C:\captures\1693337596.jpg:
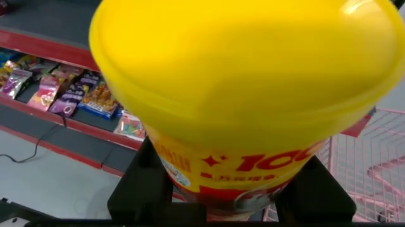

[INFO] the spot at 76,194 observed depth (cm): 113.5
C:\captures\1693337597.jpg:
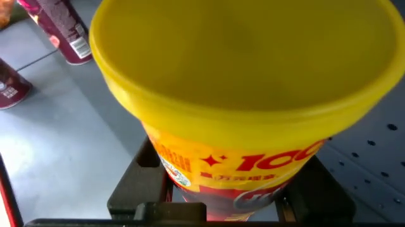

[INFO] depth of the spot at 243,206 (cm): 8.0
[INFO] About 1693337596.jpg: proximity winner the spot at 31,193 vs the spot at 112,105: spot at 112,105
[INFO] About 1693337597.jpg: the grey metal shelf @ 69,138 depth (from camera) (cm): 29.4
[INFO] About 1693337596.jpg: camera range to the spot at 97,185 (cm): 114.4
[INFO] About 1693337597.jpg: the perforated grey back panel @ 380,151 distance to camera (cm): 17.2
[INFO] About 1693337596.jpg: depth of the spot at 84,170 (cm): 118.9
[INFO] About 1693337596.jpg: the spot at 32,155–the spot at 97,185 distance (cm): 48.8
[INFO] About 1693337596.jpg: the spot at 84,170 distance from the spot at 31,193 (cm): 30.7
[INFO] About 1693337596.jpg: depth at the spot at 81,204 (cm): 111.0
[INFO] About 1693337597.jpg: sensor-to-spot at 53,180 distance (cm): 25.9
